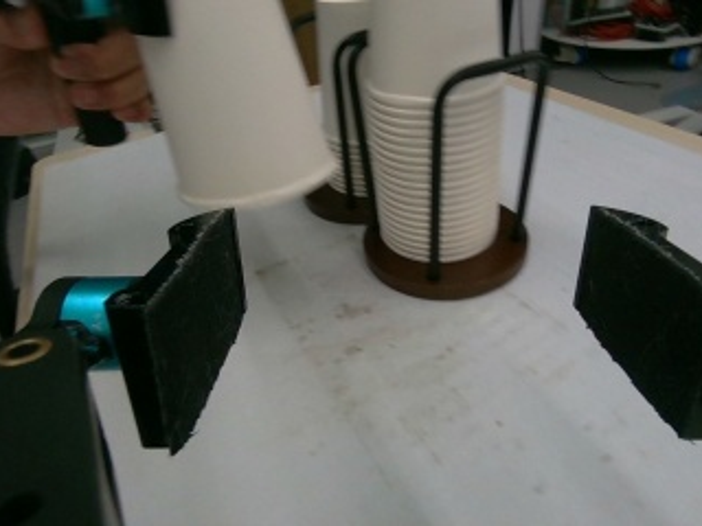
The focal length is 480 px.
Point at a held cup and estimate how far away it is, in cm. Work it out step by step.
Position in the image: (229, 99)
Edges: (158, 113), (303, 70)
Size in pixels = √((303 - 158)² + (113 - 70)²) = 151 px
Physical size ≈ 6.2 cm
Distance = focal length × physical size / size in pixels = 480 × 6.2 / 151 = 19.7 cm
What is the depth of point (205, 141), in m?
0.190
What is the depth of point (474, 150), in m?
0.251
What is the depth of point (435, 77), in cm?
22.7
